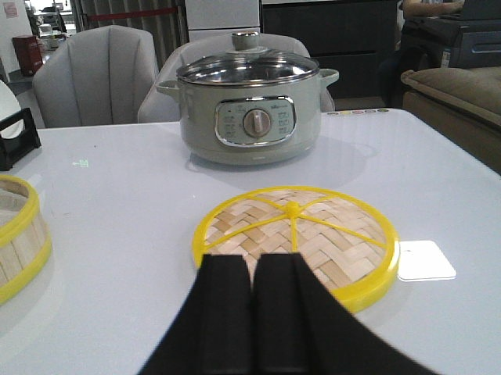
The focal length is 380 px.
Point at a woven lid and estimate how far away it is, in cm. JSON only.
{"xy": [347, 241], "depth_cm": 38.1}
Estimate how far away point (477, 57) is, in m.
1.652
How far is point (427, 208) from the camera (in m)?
0.489
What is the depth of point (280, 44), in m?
0.991
